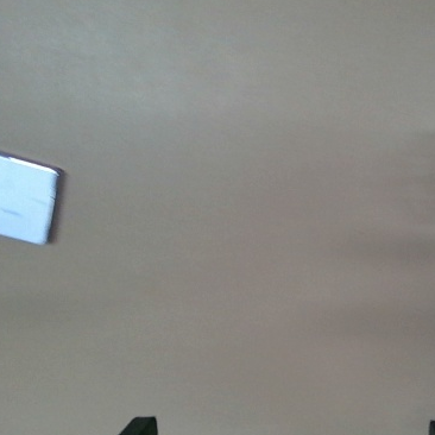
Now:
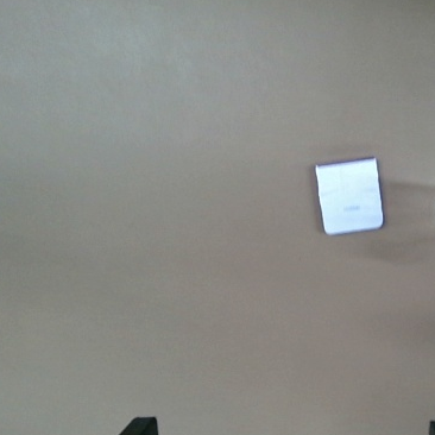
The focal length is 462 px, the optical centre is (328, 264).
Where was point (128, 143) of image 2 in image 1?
[155, 119]
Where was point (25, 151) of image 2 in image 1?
[34, 142]
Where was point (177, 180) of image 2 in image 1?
[215, 157]
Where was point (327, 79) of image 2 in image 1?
[377, 22]
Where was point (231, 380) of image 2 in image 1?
[293, 378]
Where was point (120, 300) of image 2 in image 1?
[160, 302]
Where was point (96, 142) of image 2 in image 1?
[117, 122]
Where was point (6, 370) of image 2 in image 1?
[36, 397]
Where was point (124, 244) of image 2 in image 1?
[159, 237]
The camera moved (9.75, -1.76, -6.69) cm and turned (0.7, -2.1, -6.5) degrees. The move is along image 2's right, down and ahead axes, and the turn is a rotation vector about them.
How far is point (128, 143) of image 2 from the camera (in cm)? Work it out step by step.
Same point in image 1: (155, 119)
Lens distortion: small
With the camera's turn undone = (155, 119) rotated by (-0.7, 2.1, 6.5) degrees = (191, 110)
Disparity in x = 191 - 128 = 63 px
Pixels from centre = 191 - 328 = -137 px
Depth = (focal length * move right - pixels from centre * move ahead) / disparity = (462 * 9.75 - (-137) * (-6.69)) / 63 = (4504.5 - 916.53) / 63 = 3587.97 / 63 = 57.0 cm
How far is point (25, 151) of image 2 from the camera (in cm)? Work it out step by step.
Same point in image 1: (34, 142)
Lens distortion: small
With the camera's turn undone = (34, 142) rotated by (-0.7, 2.1, 6.5) degrees = (73, 120)
Disparity in x = 73 - 25 = 48 px
Pixels from centre = 73 - 328 = -255 px
Depth = (focal length * move right - pixels from centre * move ahead) / disparity = (462 * 9.75 - (-255) * (-6.69)) / 48 = (4504.5 - 1705.95) / 48 = 2798.55 / 48 = 58.3 cm
